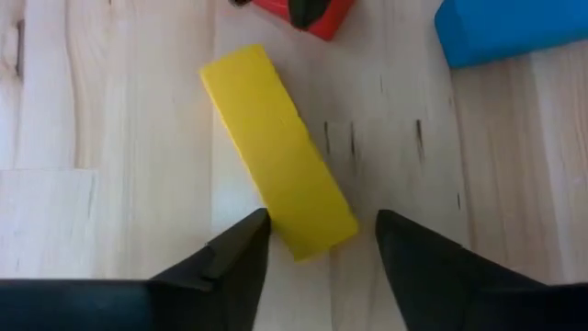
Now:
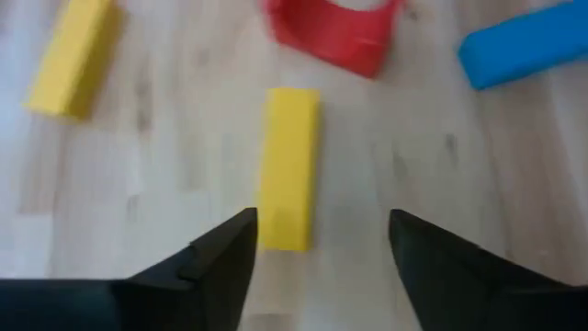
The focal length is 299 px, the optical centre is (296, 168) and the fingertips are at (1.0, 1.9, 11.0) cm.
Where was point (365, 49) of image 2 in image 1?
[331, 4]
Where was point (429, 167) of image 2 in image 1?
[392, 155]
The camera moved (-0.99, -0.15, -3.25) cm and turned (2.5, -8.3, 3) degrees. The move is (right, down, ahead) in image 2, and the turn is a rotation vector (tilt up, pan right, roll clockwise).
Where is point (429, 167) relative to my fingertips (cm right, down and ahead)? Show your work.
Same point in image 1: (392, 155)
Lens distortion: small
With the camera's turn undone = (392, 155) rotated by (-2.5, 8.3, -3) degrees = (442, 161)
Disparity in x = 442 - 429 = 13 px
Pixels from centre = 442 - 296 = 146 px
Depth = (focal length · move right - pixels from centre · move ahead) / disparity = (299 · (-0.99) - 146 · (-3.25)) / 13 = (-296.01 - (-474.5)) / 13 = 178.49 / 13 = 13.7 cm
Right of the camera = (x - centre x) · depth / focal length = (429 - 296) · 13.7 / 299 = 6.1 cm
Down from the camera = (y - centre y) · depth / focal length = (167 - 168) · 13.7 / 299 = 0.0 cm
From the fingertips = (right, down, depth) - fingertips = (6.1, 0.0, 13.7) - (1.0, 1.9, 11.0) = (5.1, -1.9, 2.7) cm
If I closed now, would that point be between the fingertips? no
